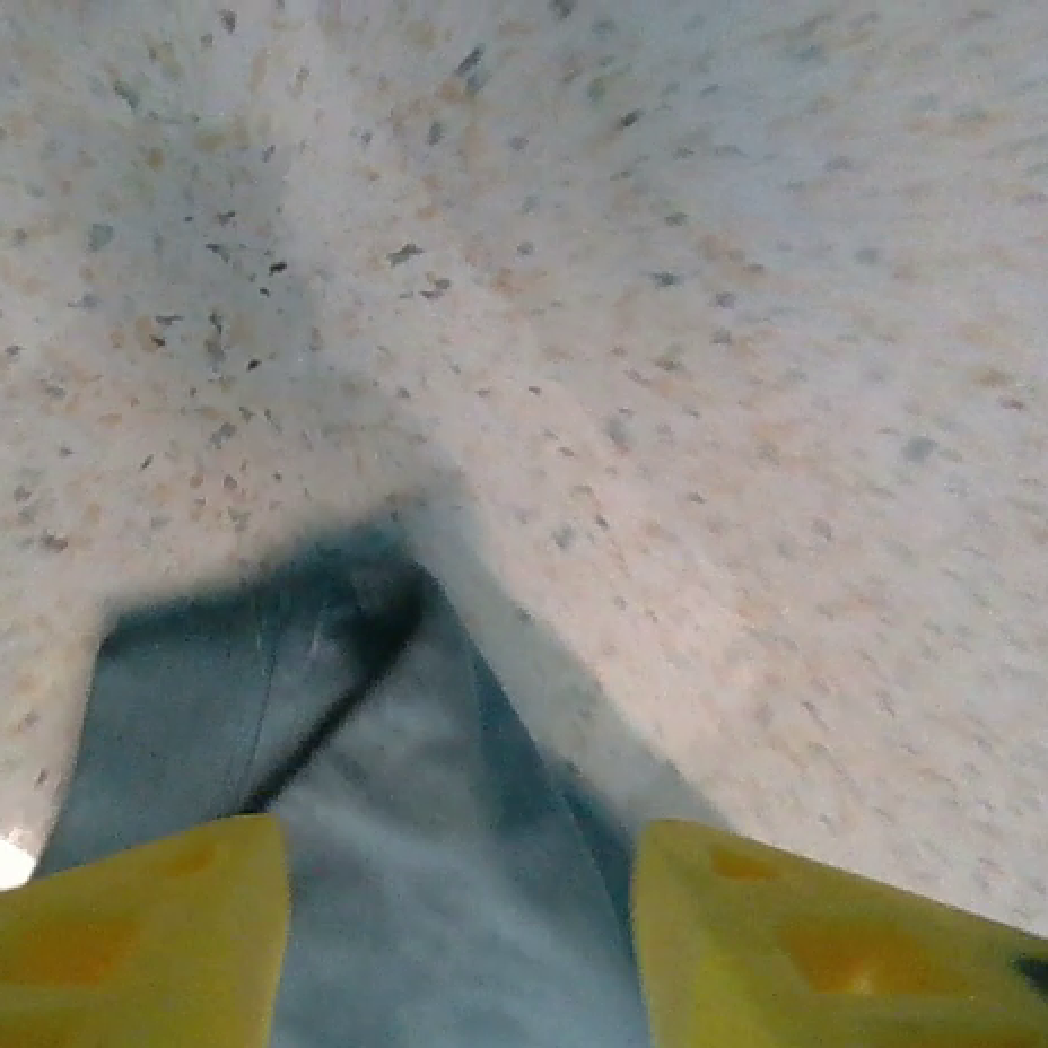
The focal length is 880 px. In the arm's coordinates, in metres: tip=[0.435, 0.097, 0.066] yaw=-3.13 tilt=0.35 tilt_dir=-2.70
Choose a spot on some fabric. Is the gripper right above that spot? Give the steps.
Fabric: pixel (324, 694)
Going straight down, the gripper lands at: (358, 655)
Error right in the picture ≈ -0.006 m
Error up in the picture ≈ -0.006 m
Picture right, in the arm's axes = (cos(yaw), sin(yaw)) = (cos(-3.13), sin(-3.13)) = (-1.000, -0.012)
Picture up, in the arm's axes = (-sin(yaw), cos(yaw)) = (0.012, -1.000)
Move = error right · picture right + error up · picture up = -0.006 · (-1.000, -0.012) + (-0.006) · (0.012, -1.000) = (0.006, 0.006) m
New position = tip + move = (0.435, 0.097) + (0.006, 0.006) = (0.441, 0.103) m
Length of the move = √(0.006² + 0.006²) = 0.008 m
Lined up (within 0.02 m)? 0.008 < 0.02, so yes
